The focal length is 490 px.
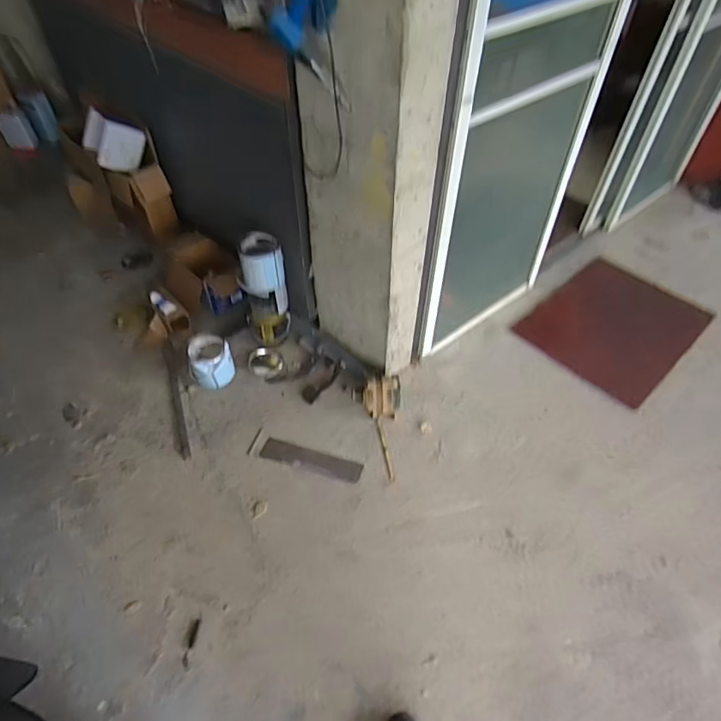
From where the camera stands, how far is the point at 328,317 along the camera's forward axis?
208.1 centimetres

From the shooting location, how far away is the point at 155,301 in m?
2.18

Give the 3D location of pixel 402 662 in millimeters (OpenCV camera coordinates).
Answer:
(119, 842, 1371)

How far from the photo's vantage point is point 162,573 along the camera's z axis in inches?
61.11

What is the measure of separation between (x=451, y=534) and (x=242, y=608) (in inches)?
27.47

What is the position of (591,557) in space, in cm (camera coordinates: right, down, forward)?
(75.5, 64.3, 160.4)

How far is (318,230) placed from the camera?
1.75m

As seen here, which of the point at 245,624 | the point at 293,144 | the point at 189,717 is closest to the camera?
the point at 189,717

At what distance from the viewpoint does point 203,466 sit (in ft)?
5.83

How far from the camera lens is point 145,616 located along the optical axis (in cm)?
146.2

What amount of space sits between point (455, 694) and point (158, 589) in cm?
92.1

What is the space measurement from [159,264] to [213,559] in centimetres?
160.1

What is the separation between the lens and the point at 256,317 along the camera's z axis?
81.01 inches

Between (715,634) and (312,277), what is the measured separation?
175.7 centimetres

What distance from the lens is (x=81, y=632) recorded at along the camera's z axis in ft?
4.72

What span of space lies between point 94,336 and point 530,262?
2.04 meters

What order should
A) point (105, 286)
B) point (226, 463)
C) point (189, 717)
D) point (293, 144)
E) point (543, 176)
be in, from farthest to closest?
point (105, 286) → point (543, 176) → point (226, 463) → point (293, 144) → point (189, 717)

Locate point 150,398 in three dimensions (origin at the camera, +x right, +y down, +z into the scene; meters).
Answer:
(-0.843, 0.153, 1.974)

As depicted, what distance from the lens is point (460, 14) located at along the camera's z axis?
3.669ft

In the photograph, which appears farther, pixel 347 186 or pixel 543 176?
pixel 543 176

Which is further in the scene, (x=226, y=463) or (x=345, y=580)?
(x=226, y=463)

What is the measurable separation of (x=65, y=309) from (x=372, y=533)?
1801 millimetres

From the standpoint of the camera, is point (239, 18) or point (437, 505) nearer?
point (239, 18)
